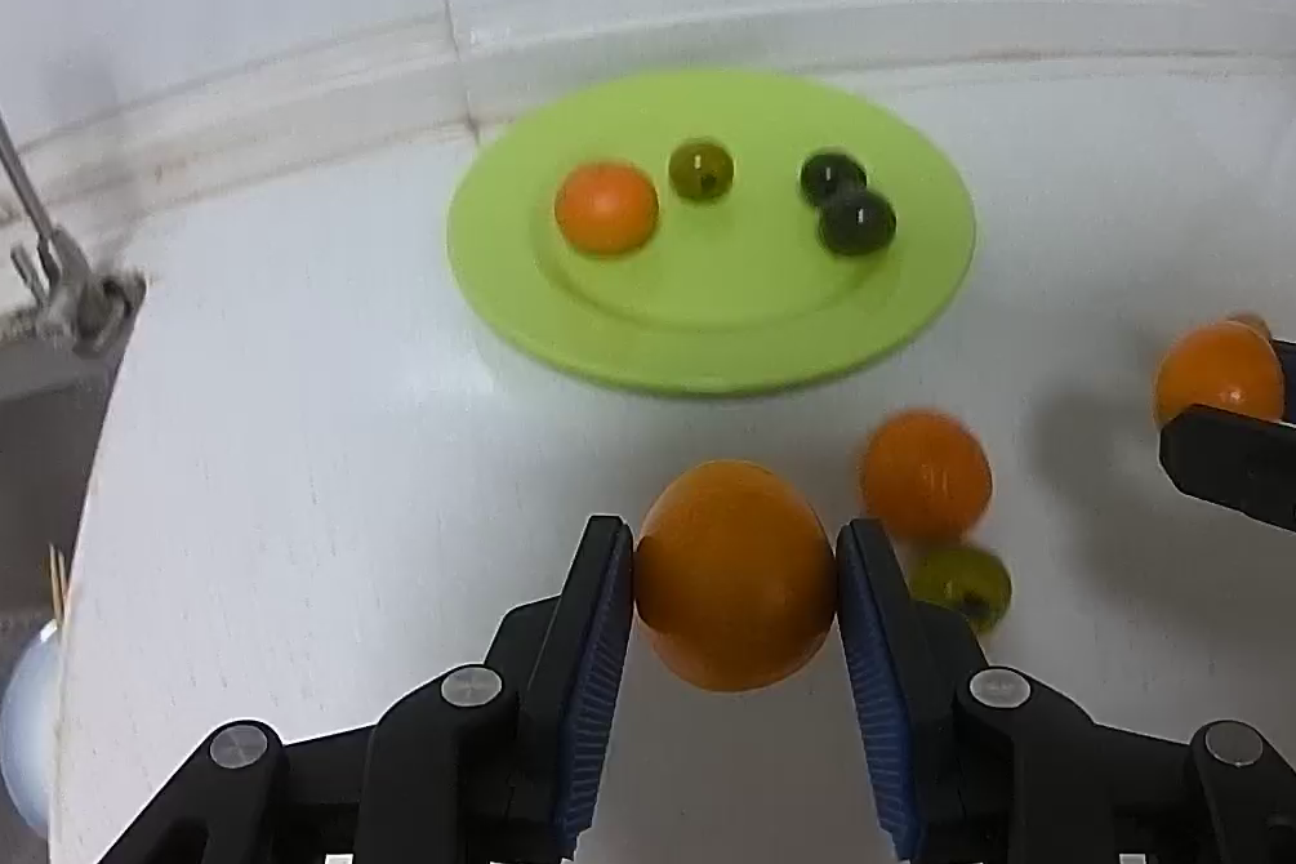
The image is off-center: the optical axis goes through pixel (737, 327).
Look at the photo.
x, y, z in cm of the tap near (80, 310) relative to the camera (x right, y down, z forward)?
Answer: (-31.9, -1.4, 29.1)
